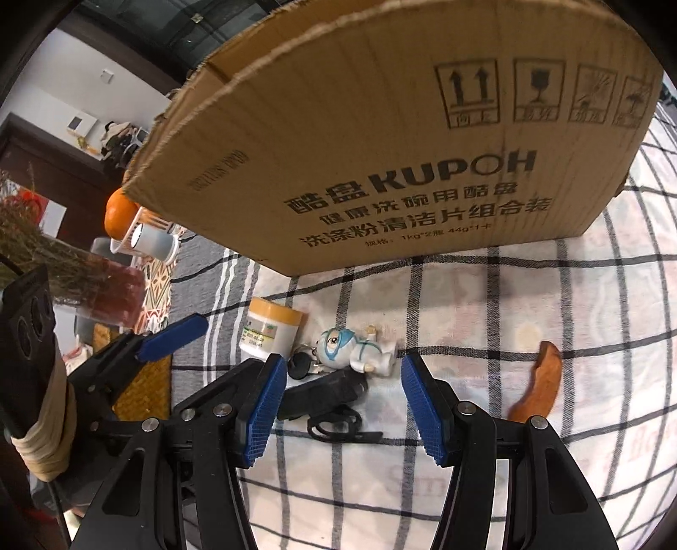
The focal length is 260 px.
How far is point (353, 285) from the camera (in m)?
0.188
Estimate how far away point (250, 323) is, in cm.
17.4
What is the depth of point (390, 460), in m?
0.145
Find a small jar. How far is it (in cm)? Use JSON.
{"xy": [271, 327], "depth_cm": 17.1}
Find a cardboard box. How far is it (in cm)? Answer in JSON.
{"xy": [349, 132], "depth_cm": 6.7}
